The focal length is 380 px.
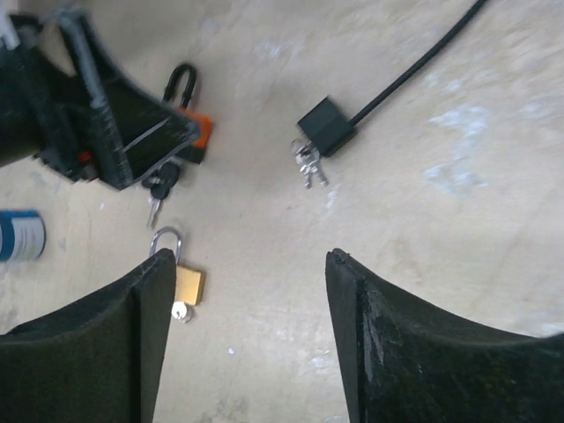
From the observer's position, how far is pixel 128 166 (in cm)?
22.7

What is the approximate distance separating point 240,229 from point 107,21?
0.905ft

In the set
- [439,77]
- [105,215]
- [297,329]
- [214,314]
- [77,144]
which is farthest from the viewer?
[105,215]

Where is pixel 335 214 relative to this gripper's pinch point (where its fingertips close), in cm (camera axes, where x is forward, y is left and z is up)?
(14.5, -5.2, 1.5)

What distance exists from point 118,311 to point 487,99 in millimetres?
253

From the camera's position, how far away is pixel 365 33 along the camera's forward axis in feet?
0.93

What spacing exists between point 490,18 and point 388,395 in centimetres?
25.5

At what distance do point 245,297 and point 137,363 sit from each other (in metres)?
0.23

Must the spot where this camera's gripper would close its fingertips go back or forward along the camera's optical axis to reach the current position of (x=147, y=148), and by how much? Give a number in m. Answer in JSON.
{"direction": "forward", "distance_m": 0.099}

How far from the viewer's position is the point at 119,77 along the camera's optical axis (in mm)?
214

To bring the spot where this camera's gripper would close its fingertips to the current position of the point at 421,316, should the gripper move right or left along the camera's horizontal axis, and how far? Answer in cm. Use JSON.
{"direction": "right", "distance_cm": 4.2}

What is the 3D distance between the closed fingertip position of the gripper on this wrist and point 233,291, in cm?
19.5

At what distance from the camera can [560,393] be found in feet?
0.14

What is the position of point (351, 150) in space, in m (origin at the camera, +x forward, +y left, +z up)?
(0.288, -0.050, 0.045)

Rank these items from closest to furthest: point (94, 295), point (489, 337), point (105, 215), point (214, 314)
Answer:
point (489, 337)
point (94, 295)
point (214, 314)
point (105, 215)

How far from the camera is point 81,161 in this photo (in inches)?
8.98

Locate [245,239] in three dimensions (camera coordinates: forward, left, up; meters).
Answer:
(0.328, 0.032, -0.024)

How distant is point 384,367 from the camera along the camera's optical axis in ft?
0.28

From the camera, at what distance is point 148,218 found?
37.6 cm

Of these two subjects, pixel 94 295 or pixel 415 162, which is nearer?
pixel 94 295

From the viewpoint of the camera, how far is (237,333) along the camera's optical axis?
333 millimetres

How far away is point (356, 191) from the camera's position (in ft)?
0.94

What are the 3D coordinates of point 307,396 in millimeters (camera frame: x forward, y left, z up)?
(305, -20, -148)

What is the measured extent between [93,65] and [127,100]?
0.03 metres

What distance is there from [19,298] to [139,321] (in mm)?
497

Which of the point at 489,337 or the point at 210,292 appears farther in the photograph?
the point at 210,292
